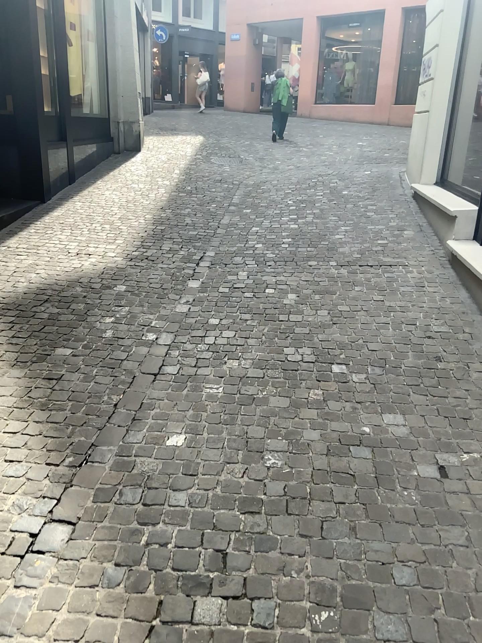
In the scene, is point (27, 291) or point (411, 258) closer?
point (27, 291)

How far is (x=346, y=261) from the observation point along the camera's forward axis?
4.96 metres

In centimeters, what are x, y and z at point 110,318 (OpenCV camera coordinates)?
(-93, 3, 384)

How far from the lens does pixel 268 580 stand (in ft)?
5.97

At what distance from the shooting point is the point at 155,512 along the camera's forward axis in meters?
2.12

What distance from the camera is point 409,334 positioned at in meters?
3.64

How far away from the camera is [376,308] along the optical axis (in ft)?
13.1

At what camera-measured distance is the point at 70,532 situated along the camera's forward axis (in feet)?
6.59

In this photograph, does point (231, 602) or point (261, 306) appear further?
point (261, 306)

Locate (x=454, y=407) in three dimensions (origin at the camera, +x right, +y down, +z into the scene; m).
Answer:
(1.15, 0.50, 2.87)

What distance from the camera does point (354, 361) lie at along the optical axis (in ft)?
10.9

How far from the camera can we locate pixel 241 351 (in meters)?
3.47

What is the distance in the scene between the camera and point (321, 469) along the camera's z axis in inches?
93.7

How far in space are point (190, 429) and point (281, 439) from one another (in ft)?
1.49

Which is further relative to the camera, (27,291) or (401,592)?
(27,291)

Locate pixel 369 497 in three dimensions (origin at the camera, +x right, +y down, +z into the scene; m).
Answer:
(0.53, 0.76, 2.21)

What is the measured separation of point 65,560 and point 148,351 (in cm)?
167

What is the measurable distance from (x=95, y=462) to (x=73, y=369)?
910mm

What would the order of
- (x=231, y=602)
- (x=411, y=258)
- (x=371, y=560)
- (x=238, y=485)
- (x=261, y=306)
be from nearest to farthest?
(x=231, y=602) < (x=371, y=560) < (x=238, y=485) < (x=261, y=306) < (x=411, y=258)

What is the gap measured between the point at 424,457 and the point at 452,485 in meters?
0.20

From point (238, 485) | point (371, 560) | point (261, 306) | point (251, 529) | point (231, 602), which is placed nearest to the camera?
point (231, 602)

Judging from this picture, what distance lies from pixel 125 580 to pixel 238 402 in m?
1.25

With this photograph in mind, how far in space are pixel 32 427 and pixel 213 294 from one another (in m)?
2.00
